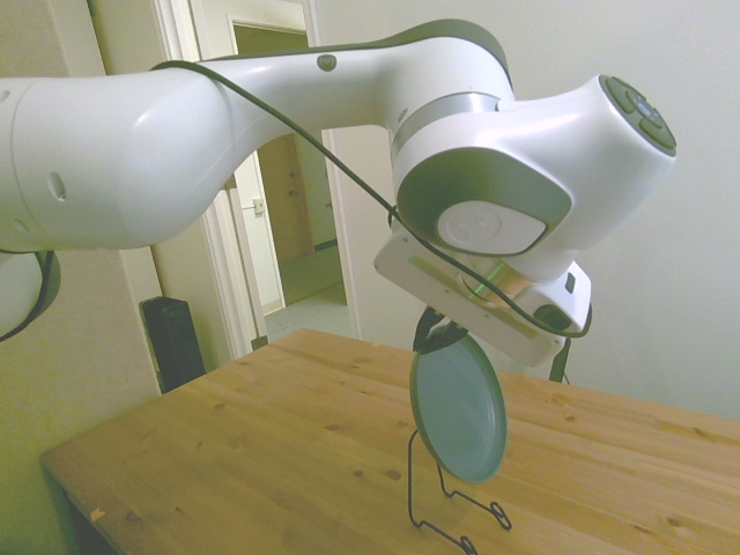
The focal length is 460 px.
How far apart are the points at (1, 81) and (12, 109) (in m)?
0.034
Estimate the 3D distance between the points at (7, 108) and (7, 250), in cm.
9.4
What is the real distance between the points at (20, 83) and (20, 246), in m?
0.099
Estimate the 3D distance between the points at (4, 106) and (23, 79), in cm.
3.1
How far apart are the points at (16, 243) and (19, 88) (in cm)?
9.3
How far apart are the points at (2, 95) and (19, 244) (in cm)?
8.9
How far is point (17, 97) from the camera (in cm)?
25.7
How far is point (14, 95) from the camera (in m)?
0.259
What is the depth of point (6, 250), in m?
0.297
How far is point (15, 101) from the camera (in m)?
0.256
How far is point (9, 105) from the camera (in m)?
0.255
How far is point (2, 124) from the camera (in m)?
0.251
